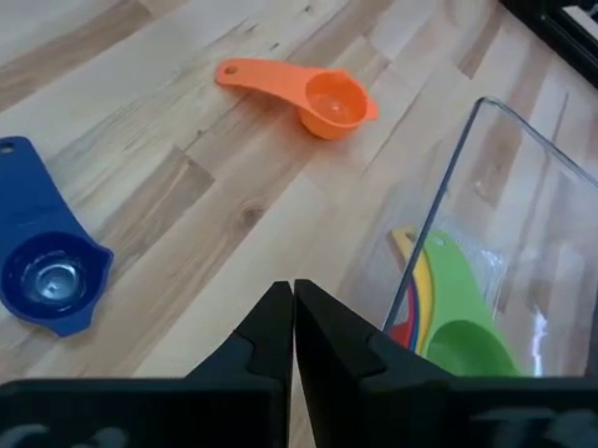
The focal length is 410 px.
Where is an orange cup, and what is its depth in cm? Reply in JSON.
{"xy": [332, 100], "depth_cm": 35.9}
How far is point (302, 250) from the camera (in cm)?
30.6
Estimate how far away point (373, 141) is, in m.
0.380
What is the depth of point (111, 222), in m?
0.261
